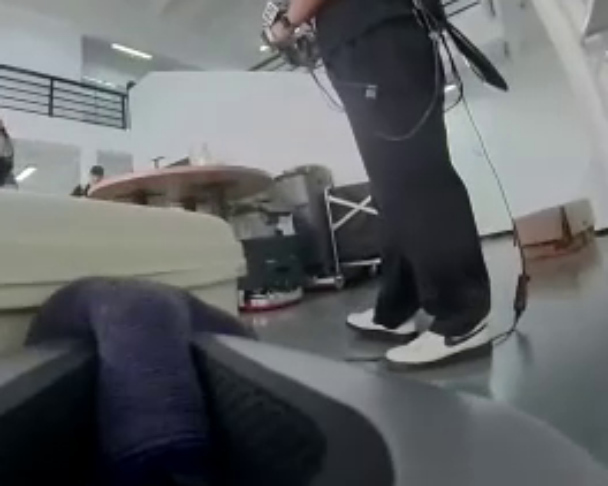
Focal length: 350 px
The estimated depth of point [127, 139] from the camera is 5.54 m.
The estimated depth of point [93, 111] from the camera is 5.20 m.
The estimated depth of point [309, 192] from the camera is 2.97 m.
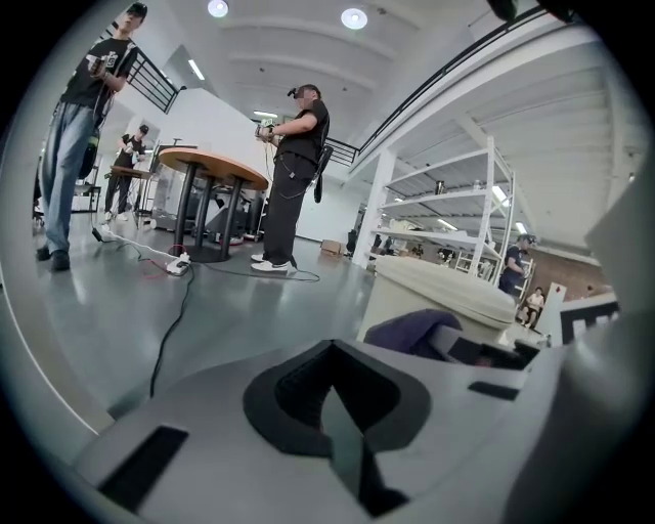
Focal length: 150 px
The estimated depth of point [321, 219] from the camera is 5.89 m.
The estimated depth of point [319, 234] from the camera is 6.02 m.
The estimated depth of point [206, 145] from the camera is 2.29 m.
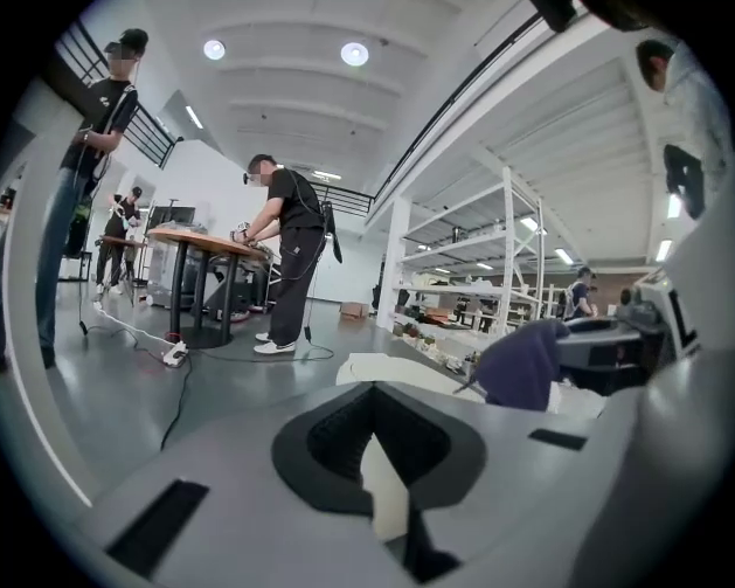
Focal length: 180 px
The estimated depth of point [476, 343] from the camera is 1.21 m.
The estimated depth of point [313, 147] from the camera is 5.39 m.
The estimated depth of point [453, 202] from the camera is 3.10 m.
